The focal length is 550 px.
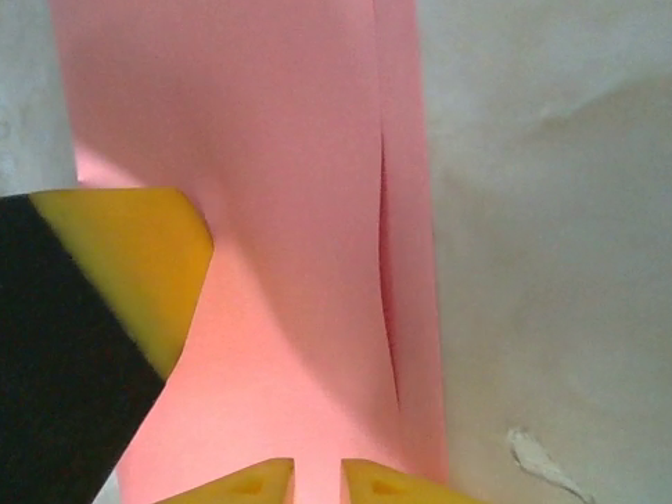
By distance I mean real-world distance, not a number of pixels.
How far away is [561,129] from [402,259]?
0.102ft

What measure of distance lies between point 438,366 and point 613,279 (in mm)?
30

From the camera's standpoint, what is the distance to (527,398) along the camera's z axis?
0.247 ft

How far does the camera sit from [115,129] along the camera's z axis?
0.525 feet

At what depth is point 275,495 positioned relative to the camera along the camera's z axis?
0.073 meters

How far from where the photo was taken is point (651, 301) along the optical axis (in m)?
0.063

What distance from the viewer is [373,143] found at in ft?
0.294

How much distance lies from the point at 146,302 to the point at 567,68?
7.1cm

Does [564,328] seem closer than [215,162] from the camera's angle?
Yes

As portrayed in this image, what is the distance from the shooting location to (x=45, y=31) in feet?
0.626

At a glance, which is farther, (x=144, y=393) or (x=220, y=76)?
(x=220, y=76)

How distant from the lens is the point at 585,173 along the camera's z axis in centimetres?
6.6

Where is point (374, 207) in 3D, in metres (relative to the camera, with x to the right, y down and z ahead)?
(0.006, -0.007, 0.091)

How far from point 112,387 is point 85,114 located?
0.399 feet

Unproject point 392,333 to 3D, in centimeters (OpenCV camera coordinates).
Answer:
(0.9, 1.4, 9.2)

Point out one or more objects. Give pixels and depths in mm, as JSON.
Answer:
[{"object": "salmon-pink folded paper sheet", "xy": [261, 150], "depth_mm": 111}]

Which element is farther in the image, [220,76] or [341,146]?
[220,76]

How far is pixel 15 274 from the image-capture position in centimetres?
7.7
